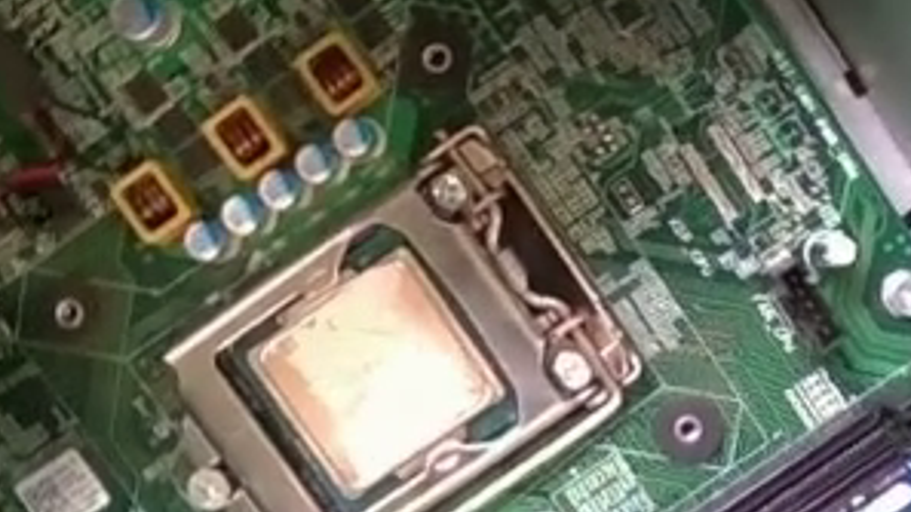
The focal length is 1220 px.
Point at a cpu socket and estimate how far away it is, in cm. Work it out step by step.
Pixel: (415, 366)
Edges: (239, 503), (568, 256)
Size in the image = sqrt((568 - 239)^2 + (503 - 256)^2) = 411 px
Real size: about 6.9 cm
Distance from the camera = focal length * real size / size in the image = 1220 * 6.9 / 411 = 20.5 cm
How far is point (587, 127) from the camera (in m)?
0.202
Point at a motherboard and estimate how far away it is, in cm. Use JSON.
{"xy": [283, 295], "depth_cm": 19.9}
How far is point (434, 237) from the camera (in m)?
0.199
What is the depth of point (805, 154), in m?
0.204
